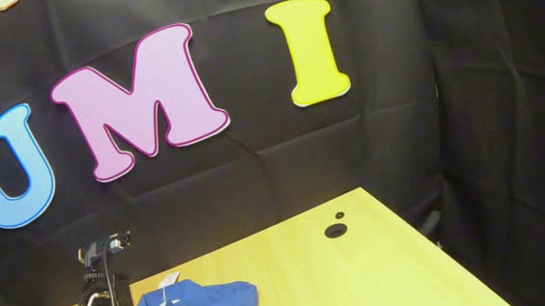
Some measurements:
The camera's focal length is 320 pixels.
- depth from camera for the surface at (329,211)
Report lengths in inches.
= 30.4
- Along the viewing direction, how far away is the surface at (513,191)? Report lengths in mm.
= 629
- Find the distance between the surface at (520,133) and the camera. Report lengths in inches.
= 22.6
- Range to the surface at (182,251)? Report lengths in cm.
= 77.0
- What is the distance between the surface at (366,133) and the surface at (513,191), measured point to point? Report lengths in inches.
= 17.4
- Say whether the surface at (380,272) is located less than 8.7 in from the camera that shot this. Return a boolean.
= False
